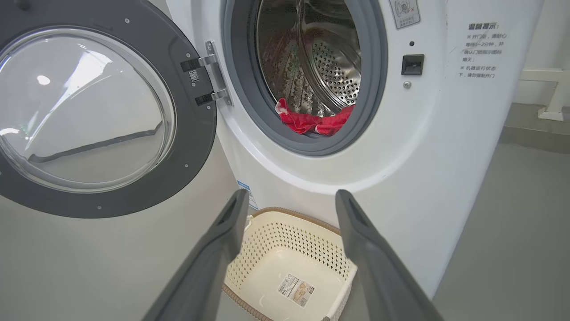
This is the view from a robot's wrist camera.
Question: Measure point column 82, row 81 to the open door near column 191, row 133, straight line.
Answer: ~19.7 cm

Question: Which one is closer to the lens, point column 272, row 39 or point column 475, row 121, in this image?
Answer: Point column 475, row 121

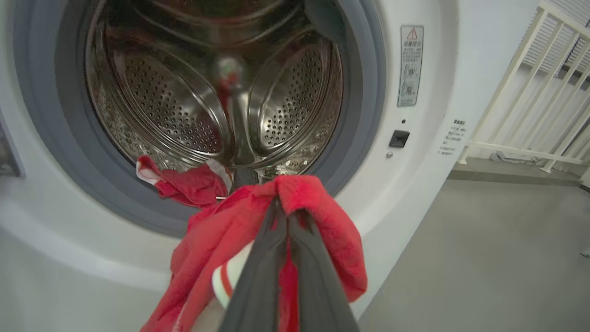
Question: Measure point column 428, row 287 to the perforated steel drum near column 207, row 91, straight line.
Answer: ~76.0 cm

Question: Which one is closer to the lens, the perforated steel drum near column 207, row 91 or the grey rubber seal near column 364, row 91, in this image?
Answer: The grey rubber seal

